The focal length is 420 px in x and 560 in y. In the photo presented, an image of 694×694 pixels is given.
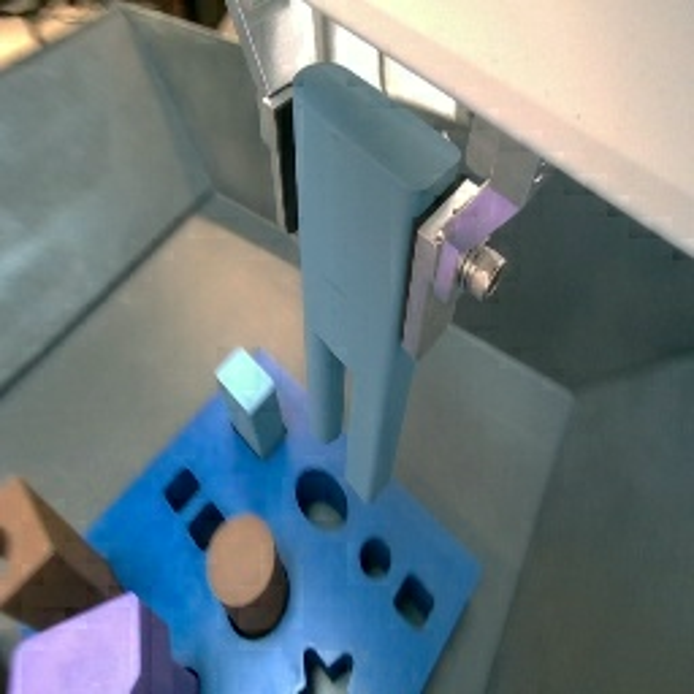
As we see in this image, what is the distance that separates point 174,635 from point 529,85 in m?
0.303

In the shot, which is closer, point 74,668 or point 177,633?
point 74,668

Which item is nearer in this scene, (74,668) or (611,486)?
(74,668)

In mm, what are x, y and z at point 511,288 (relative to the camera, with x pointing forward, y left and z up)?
(396, -161, 41)

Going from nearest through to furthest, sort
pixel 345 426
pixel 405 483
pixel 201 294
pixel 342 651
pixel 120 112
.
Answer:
pixel 342 651 < pixel 405 483 < pixel 345 426 < pixel 201 294 < pixel 120 112

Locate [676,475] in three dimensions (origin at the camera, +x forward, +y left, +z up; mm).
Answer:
(277, -223, -64)

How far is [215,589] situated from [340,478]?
0.370ft

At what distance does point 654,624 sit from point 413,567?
0.451ft

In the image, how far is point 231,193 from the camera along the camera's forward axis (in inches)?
22.51

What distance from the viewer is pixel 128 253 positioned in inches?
20.38

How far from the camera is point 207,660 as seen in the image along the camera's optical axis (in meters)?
0.267

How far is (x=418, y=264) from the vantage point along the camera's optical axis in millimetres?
113

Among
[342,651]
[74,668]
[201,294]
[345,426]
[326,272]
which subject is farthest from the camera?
[201,294]

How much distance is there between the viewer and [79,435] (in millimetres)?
410

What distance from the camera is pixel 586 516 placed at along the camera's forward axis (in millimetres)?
310

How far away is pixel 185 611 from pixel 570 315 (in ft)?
1.172

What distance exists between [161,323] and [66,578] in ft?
0.938

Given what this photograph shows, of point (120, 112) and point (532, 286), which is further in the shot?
point (120, 112)

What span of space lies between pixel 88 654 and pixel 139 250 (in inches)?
16.46

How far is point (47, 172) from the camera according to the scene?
18.79 inches

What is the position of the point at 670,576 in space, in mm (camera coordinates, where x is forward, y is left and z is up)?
(246, -194, -101)

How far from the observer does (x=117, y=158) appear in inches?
20.55

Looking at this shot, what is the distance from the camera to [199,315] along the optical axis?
0.478m
